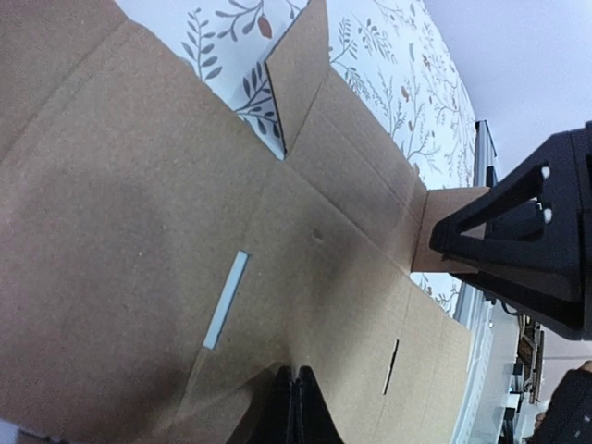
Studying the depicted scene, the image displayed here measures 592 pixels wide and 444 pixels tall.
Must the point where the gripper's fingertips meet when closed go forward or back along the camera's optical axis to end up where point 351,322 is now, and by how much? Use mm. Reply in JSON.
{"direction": "forward", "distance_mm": 32}

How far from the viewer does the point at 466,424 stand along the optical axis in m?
0.25

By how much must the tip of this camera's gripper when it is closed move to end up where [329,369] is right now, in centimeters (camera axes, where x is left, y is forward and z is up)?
(-1.4, 2.0, -0.7)

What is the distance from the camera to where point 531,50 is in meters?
0.33

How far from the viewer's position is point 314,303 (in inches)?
4.34

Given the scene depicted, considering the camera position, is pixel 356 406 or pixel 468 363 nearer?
pixel 356 406

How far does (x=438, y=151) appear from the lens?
234 millimetres

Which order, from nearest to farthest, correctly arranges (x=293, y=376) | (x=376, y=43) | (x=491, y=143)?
(x=293, y=376), (x=376, y=43), (x=491, y=143)

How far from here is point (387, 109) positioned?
17.4 cm

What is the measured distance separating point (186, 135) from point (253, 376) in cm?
7.4

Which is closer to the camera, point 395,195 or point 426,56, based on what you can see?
point 395,195

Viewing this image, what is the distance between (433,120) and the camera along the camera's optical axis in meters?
0.24

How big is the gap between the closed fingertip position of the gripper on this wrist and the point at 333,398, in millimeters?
33

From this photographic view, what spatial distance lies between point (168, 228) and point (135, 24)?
2.36 inches

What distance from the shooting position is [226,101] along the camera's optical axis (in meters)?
0.09

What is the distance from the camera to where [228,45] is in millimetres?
97

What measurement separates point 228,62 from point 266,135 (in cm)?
2.9

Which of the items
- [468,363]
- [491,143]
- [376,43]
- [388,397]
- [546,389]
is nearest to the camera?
[388,397]

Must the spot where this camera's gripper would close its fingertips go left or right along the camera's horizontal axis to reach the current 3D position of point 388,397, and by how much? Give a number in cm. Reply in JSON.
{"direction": "right", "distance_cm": 4.9}

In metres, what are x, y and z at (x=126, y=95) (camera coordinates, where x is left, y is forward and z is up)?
(0.043, 0.069, 0.031)

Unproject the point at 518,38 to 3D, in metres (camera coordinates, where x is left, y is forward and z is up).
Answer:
(-0.326, 0.326, 0.259)

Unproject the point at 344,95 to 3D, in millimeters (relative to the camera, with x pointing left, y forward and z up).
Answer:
(-24, 142, 58)

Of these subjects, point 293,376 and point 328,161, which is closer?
point 293,376

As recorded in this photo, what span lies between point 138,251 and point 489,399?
0.49 meters

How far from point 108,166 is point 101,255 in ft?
0.07

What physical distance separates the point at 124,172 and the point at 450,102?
327 mm

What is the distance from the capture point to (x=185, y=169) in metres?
0.08
